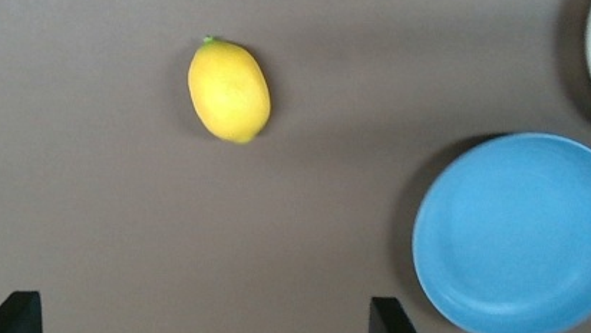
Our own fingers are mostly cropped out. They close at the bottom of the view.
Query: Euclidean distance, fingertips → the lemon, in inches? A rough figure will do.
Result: Roughly 11 inches.
